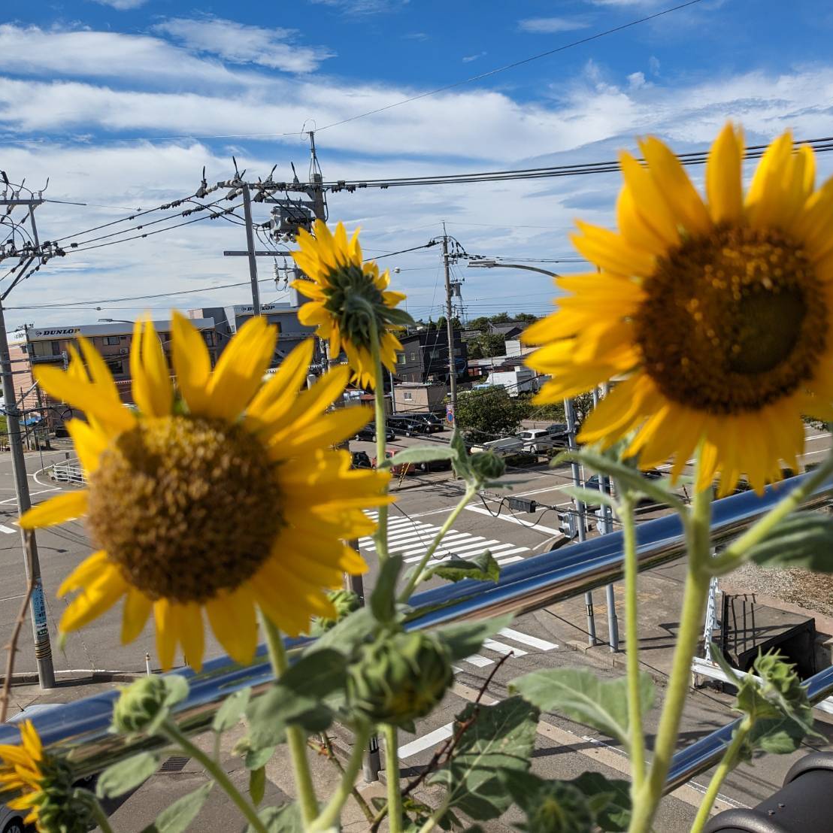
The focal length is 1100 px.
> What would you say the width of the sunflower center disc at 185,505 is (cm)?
Maybe 6.8 cm.
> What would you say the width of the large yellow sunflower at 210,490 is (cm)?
Maybe 14.0 cm.
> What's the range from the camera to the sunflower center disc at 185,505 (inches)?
Maybe 15.9 in.
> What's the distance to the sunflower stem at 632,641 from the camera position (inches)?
The sunflower stem at 632,641 sits about 19.5 in away.
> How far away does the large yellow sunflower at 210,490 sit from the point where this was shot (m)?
0.410 m from the camera.
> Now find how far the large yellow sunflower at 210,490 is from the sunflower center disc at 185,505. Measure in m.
~0.011 m
